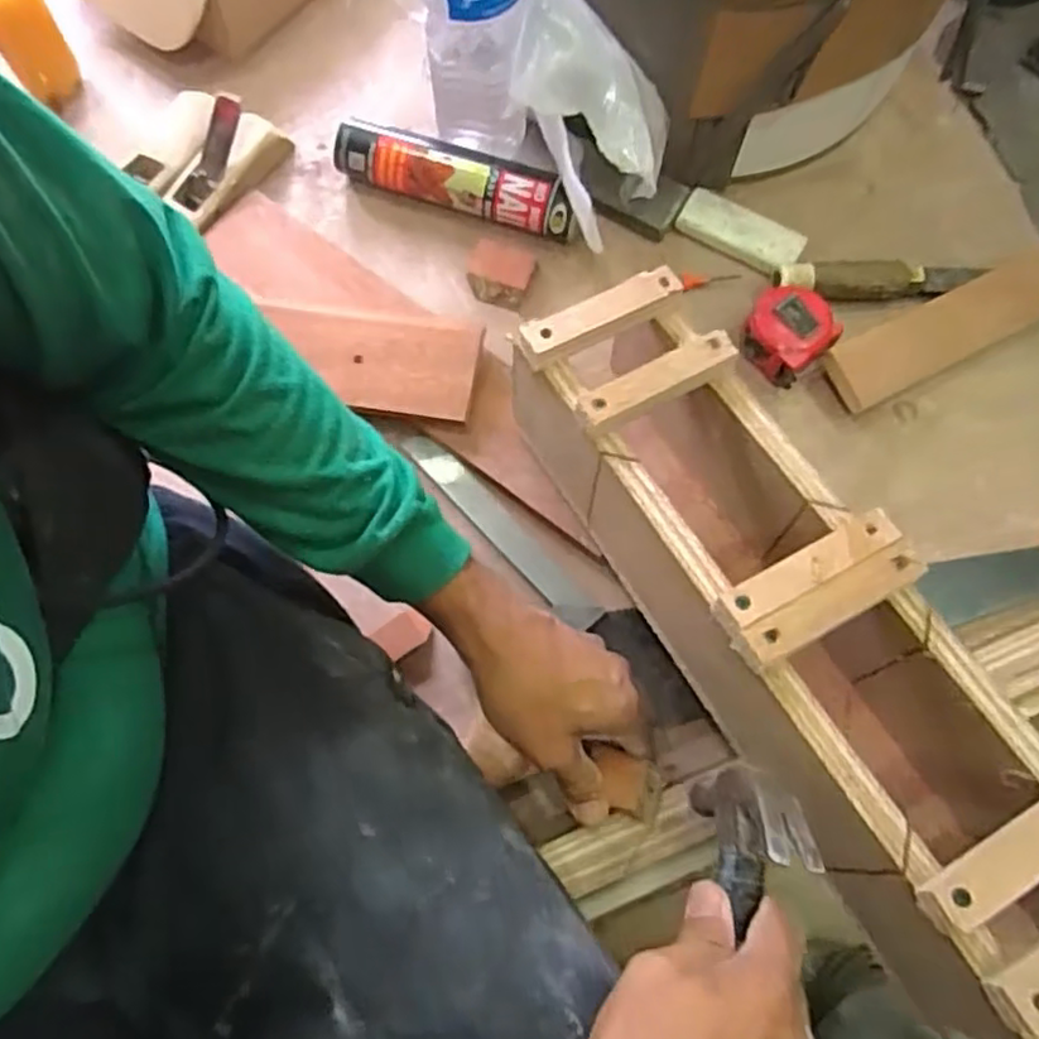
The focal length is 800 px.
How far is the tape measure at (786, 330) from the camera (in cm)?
62.2
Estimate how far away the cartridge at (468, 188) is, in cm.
67.3
